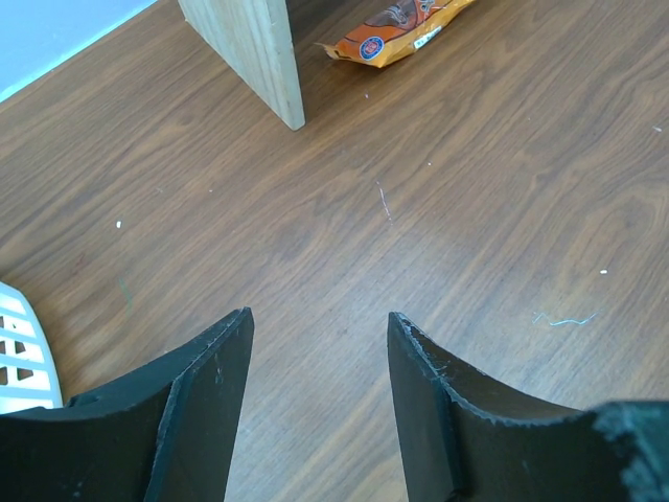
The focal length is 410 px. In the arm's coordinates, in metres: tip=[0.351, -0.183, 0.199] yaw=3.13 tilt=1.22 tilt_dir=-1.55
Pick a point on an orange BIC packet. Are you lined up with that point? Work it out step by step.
Orange BIC packet: pixel (393, 33)
Spot straight below the gripper: (343, 372)
Offset right in the picture ~ 0.050 m
Offset up in the picture ~ 0.314 m
Picture right, in the arm's axes = (cos(yaw), sin(yaw)) = (cos(3.13), sin(3.13)) = (-1.000, 0.012)
Picture up, in the arm's axes = (-sin(yaw), cos(yaw)) = (-0.012, -1.000)
Move = offset right * picture right + offset up * picture up = 0.050 * (-1.000, 0.012) + 0.314 * (-0.012, -1.000) = (-0.054, -0.313) m
New position = tip + move = (0.351, -0.183) + (-0.054, -0.313) = (0.297, -0.496) m
Length of the move = sqrt((-0.054)**2 + (-0.313)**2) = 0.318 m
Lined up (within 0.02 m)? 0.318 >= 0.02, so no
